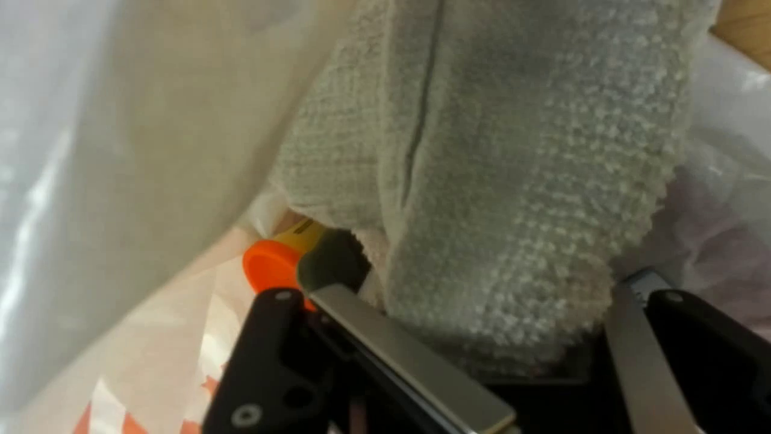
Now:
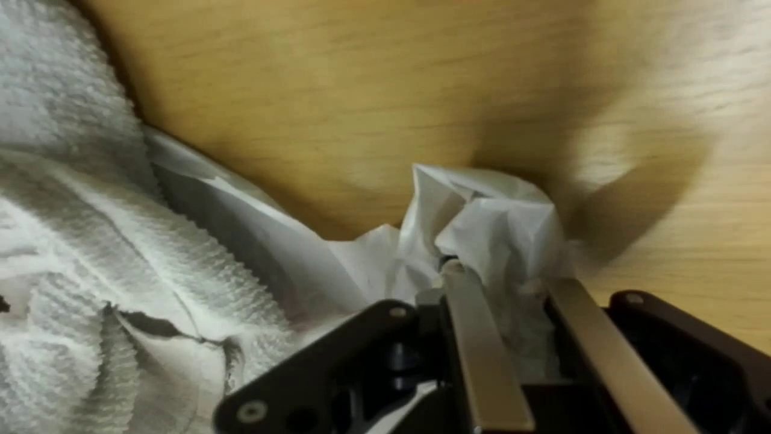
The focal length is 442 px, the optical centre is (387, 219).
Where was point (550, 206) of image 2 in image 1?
out of view
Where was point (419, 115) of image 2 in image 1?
out of view
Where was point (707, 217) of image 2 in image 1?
out of view
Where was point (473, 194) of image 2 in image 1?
out of view
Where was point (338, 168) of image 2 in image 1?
out of view
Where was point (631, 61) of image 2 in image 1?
out of view
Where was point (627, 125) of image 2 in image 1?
out of view
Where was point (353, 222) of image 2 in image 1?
out of view
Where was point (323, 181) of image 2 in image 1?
out of view
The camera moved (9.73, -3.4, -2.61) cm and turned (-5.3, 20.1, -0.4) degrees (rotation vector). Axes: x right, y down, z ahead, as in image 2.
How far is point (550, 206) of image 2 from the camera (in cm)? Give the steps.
Match in image 1: out of view, so can't triangulate
Estimated depth ~ 12.7 cm
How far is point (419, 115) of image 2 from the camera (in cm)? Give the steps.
Match in image 1: out of view, so can't triangulate
Estimated depth ~ 14.0 cm
